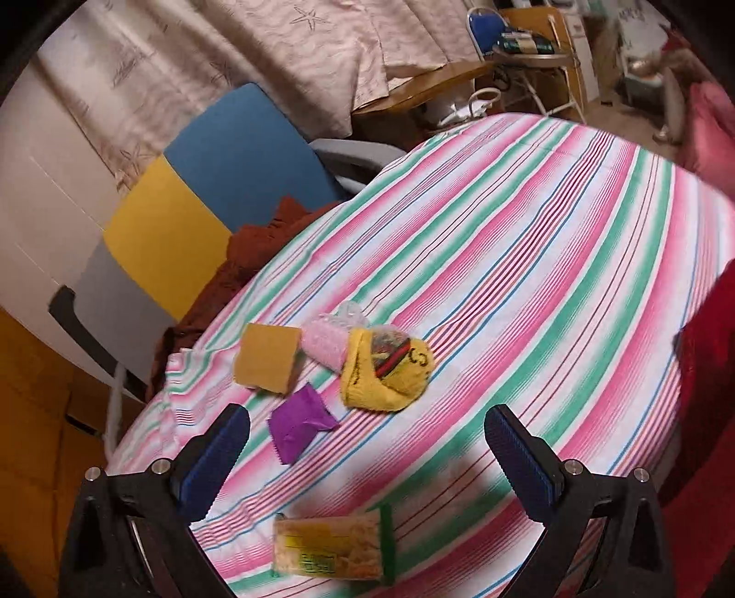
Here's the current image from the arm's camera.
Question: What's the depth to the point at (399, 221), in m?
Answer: Approximately 0.330 m.

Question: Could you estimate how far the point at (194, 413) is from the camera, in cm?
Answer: Approximately 33.7 cm.

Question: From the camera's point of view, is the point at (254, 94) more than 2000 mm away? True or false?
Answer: False.

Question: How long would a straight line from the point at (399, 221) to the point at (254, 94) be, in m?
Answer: Approximately 0.795 m.

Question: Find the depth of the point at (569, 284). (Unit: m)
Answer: Approximately 0.186 m.

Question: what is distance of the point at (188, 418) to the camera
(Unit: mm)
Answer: Approximately 331 mm.

